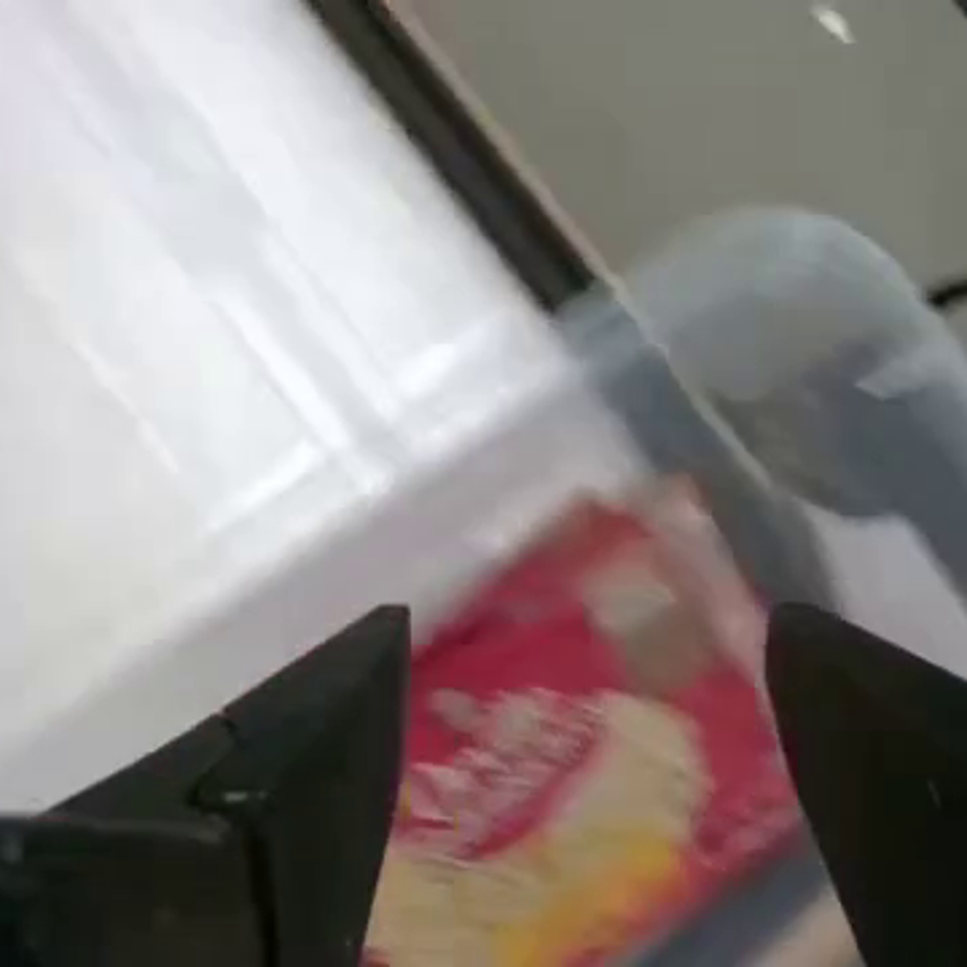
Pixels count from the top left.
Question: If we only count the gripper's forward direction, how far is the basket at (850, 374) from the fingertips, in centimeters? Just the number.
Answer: 10.4

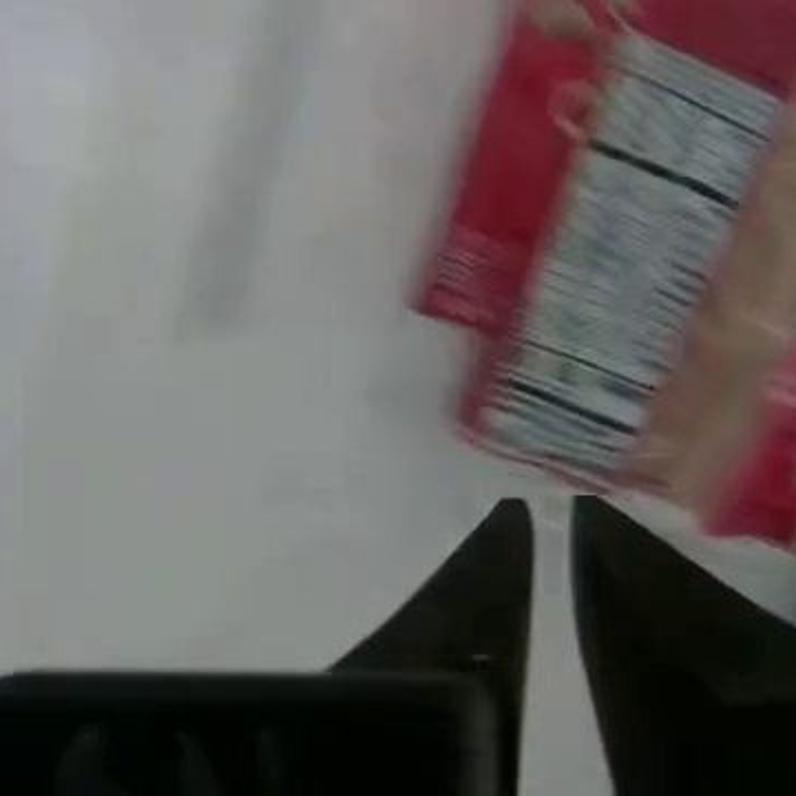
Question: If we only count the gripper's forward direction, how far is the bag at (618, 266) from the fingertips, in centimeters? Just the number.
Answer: 8.9

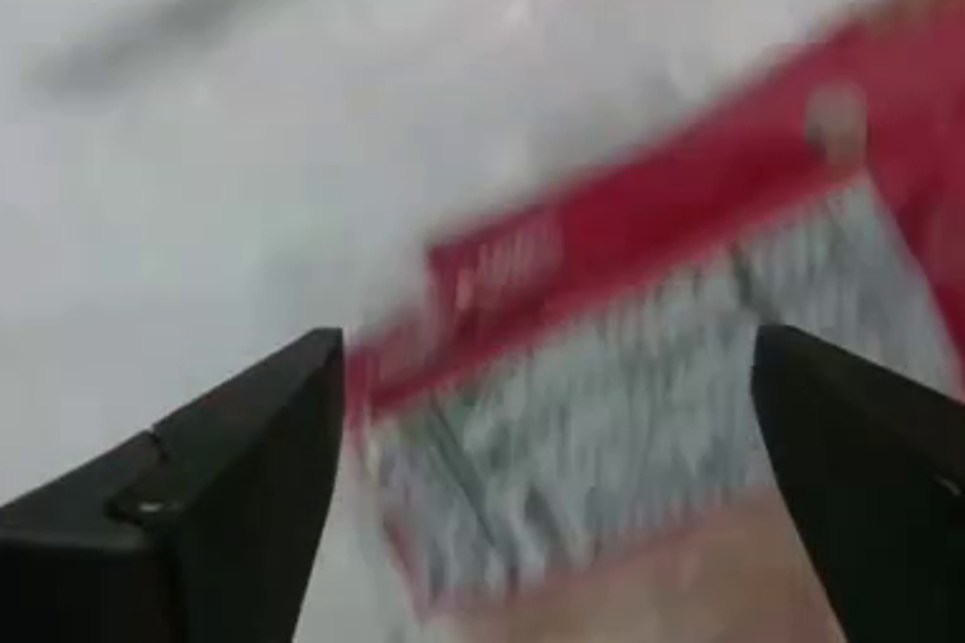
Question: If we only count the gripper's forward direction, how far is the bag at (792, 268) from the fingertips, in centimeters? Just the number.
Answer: 2.8

